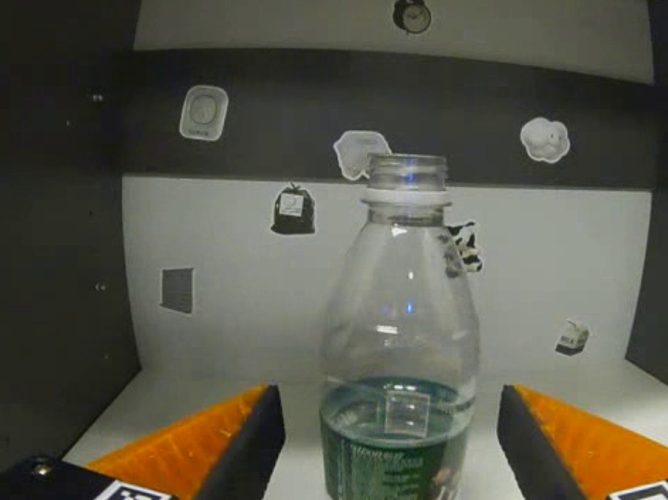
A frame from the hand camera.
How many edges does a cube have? Twelve edges.
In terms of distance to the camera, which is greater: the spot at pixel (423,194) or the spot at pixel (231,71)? spot at pixel (231,71)
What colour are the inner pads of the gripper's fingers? The inner pads are orange.
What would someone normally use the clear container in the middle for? It's a bottle, normally used for holding drinks or other liquids.
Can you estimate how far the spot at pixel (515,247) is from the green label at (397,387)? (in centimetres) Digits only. 25.9
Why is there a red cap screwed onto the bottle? There's no cap; the bottle is open.
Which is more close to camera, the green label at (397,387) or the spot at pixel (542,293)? green label at (397,387)
